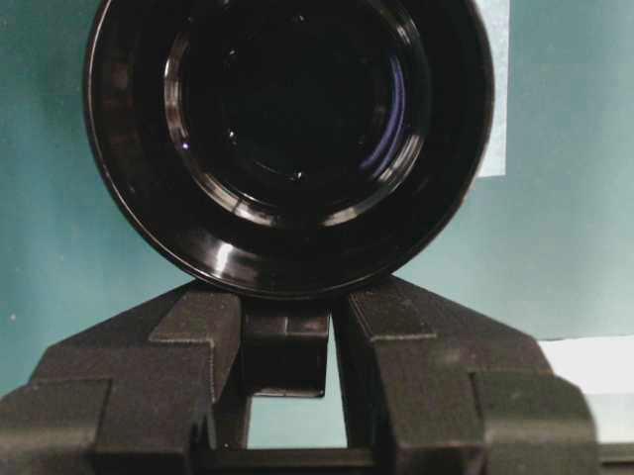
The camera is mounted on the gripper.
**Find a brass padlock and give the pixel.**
not found

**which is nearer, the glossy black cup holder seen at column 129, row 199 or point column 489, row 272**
the glossy black cup holder seen at column 129, row 199

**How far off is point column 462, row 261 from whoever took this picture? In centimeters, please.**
18.1 cm

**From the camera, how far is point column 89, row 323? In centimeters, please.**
19.3 cm

